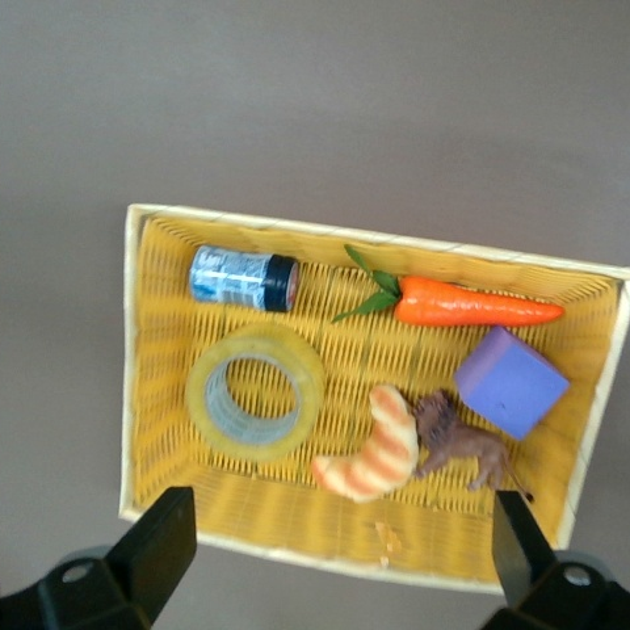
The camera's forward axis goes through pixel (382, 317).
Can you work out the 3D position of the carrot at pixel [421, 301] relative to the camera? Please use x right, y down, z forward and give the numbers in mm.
[32, -13, 413]
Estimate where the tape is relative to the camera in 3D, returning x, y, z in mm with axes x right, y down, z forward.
[-121, 104, 441]
